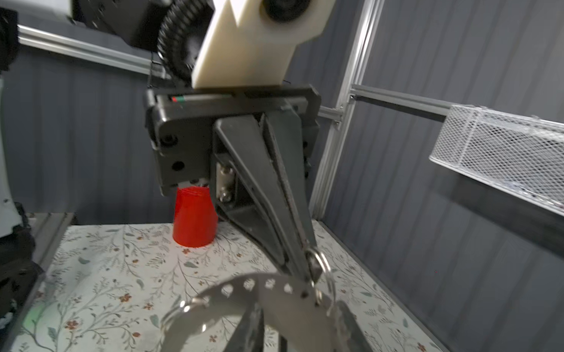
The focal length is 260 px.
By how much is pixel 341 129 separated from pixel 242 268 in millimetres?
546

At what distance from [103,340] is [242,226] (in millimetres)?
423

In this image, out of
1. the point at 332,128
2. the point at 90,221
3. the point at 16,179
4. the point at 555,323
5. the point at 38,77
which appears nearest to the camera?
the point at 555,323

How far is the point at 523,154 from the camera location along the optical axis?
0.379m

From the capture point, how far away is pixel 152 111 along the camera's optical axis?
0.415ft

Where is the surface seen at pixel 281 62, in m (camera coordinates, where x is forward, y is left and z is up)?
(0.143, 0.000, 0.060)

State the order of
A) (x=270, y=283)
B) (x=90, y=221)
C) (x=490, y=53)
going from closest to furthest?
1. (x=270, y=283)
2. (x=490, y=53)
3. (x=90, y=221)

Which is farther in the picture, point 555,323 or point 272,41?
point 555,323

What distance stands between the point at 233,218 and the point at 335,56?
80.7cm

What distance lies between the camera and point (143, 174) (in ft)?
2.343

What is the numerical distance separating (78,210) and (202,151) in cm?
72.7

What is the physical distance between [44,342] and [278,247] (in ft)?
1.572

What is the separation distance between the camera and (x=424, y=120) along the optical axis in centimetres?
63.5

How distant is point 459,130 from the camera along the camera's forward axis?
0.461m

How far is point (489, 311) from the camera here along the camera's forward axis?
49.3 cm

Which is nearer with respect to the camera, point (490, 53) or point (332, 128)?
point (490, 53)

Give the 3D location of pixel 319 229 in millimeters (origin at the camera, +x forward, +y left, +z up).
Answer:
(900, -133, -177)

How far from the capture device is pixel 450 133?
0.475 meters

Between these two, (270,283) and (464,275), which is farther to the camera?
(464,275)

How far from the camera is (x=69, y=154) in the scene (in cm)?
64.1

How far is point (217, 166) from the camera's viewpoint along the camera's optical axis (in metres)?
0.140

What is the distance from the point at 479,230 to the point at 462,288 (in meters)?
0.127

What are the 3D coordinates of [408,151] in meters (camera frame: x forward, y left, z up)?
(0.671, -0.345, 0.062)
